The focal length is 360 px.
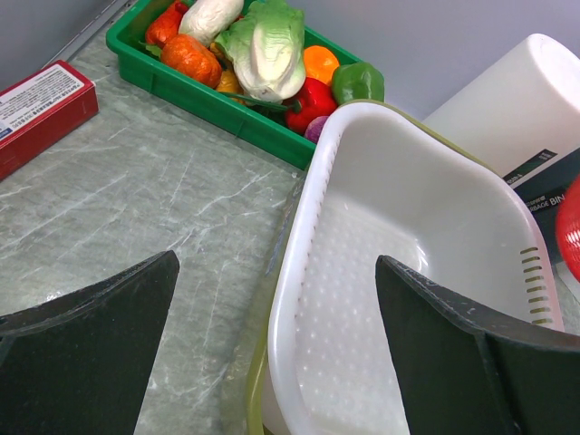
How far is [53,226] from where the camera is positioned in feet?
1.18

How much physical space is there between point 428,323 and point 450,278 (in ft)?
1.36

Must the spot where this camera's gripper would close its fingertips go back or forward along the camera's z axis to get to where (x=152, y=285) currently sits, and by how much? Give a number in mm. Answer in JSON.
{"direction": "back", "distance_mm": 24}

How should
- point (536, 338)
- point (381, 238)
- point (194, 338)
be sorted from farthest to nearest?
point (381, 238) → point (194, 338) → point (536, 338)

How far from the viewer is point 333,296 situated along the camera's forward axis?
423 millimetres

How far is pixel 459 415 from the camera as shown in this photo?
77 millimetres

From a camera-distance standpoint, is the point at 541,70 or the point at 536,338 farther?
the point at 541,70

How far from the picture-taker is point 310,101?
505mm

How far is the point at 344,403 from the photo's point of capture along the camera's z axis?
37.6cm

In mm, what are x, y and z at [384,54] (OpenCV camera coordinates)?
(167, -288, 614)

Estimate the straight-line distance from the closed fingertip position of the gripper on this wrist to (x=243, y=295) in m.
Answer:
0.27

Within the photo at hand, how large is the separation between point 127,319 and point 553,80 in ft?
1.70

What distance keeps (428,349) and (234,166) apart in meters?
0.42

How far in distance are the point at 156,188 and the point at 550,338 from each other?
0.41 m

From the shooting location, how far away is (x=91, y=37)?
0.48 m

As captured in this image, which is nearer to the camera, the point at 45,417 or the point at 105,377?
the point at 45,417

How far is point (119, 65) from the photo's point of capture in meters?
0.44

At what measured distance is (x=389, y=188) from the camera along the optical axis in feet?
1.48

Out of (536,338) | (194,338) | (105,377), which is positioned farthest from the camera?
(194,338)

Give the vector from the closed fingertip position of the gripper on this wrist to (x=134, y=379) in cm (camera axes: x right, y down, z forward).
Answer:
(-4.3, 3.3, -3.8)

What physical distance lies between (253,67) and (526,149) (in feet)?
1.23

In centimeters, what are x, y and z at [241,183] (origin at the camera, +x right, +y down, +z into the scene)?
(-6.3, -4.9, 47.4)

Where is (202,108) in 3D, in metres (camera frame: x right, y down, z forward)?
(-0.113, -0.147, 0.467)

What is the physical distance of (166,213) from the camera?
16.28 inches

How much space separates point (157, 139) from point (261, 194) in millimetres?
151

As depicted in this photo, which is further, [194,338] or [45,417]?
[194,338]

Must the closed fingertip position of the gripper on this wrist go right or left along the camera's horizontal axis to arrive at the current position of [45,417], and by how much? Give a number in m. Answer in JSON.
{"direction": "left", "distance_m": 0.045}
